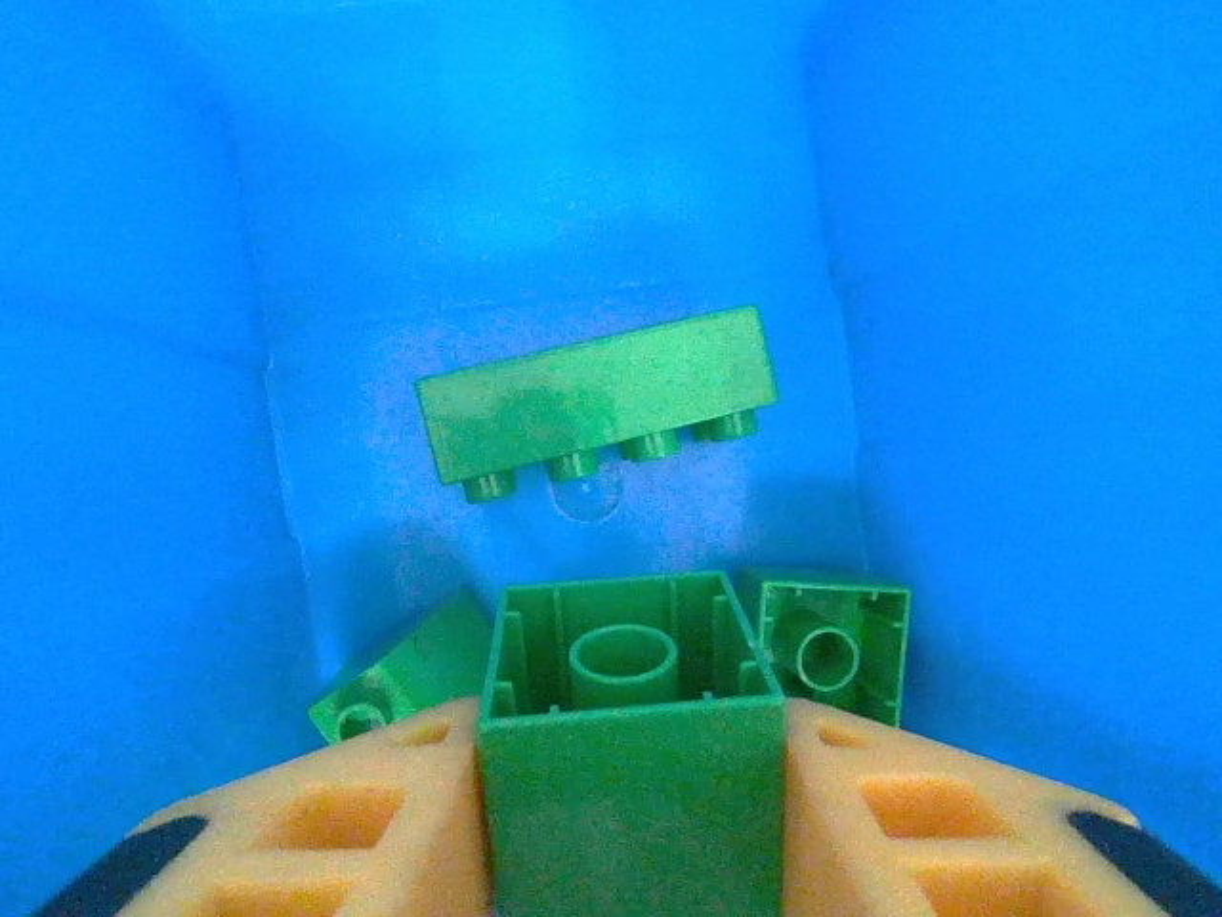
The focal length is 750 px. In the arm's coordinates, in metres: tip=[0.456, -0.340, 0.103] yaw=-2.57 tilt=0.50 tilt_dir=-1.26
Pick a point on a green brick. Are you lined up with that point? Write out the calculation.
Green brick: at (629, 767)
Spot straight below the gripper: (630, 741)
Error right in the image ≈ -0.002 m
Error up in the image ≈ 0.004 m
Image right, in the arm's axes = (cos(yaw), sin(yaw)) = (cos(-2.57), sin(-2.57)) = (-0.841, -0.541)
Image up, in the arm's axes = (-sin(yaw), cos(yaw)) = (0.541, -0.841)
Move = error right × image right + error up × image up = -0.002 × (-0.841, -0.541) + 0.004 × (0.541, -0.841) = (0.004, -0.002) m
New position = tip + move = (0.456, -0.340) + (0.004, -0.002) = (0.460, -0.342) m
Length of the move = √(0.004² + (-0.002)²) = 0.004 m
Lined up (within 0.02 m)? 0.004 < 0.02, so yes
